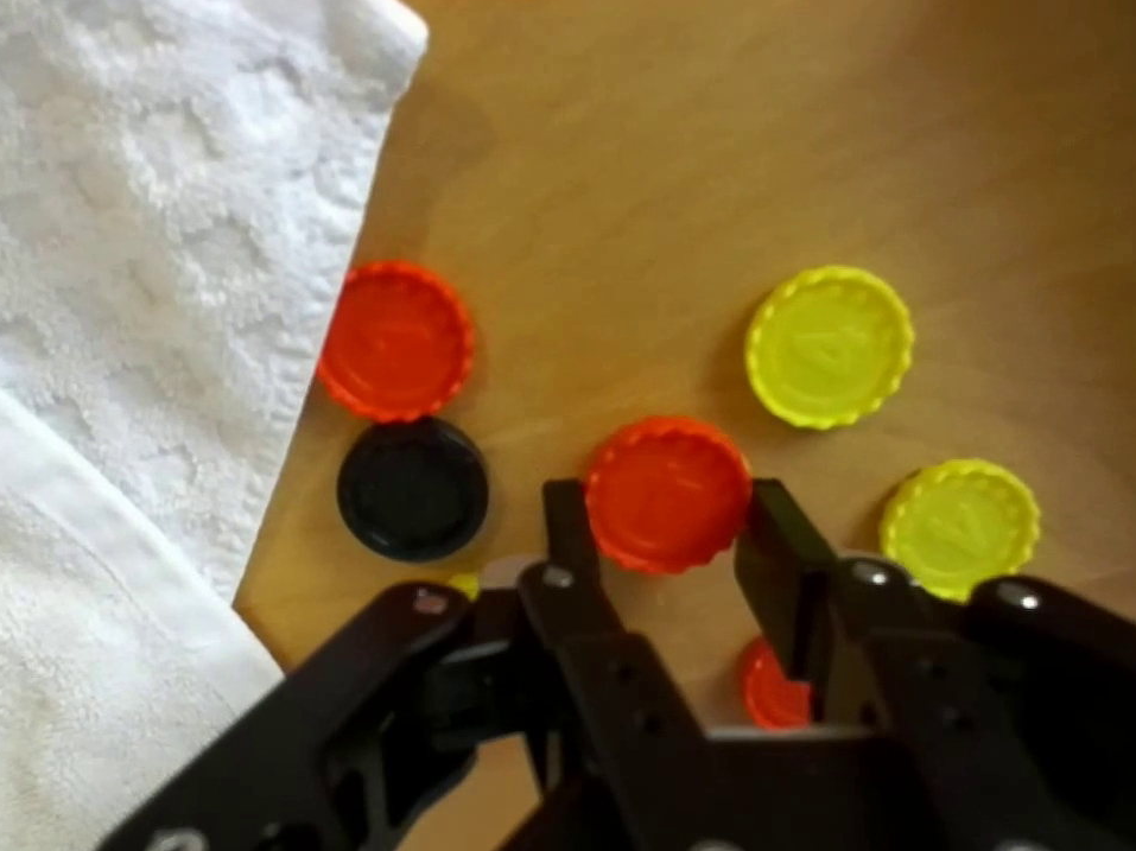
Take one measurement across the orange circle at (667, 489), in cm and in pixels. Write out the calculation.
Actual span ≈ 3.3 cm
Edge pixels: (667, 417), (667, 573)
Span in pixels = 573 - 417 = 156 px
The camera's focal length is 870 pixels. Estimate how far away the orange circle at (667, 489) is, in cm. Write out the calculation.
Depth = focal length · actual span / span in pixels = 870 · 3.3 / 156 = 18.4 cm
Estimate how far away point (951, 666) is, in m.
0.098
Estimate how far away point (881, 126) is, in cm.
15.8
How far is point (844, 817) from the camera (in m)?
0.085
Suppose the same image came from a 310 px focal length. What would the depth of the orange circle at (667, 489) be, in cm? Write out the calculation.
Depth = focal length · actual span / span in pixels = 310 · 3.3 / 156 = 6.6 cm
